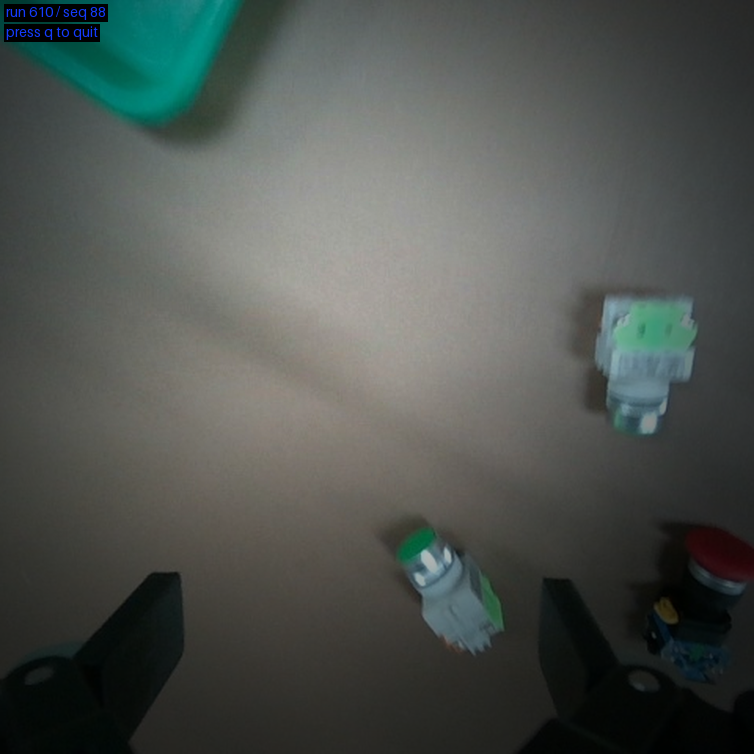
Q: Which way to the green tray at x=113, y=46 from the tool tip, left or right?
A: Left
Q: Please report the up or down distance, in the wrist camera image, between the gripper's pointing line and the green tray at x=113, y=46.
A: 203 mm up
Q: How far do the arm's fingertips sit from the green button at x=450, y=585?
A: 155 mm
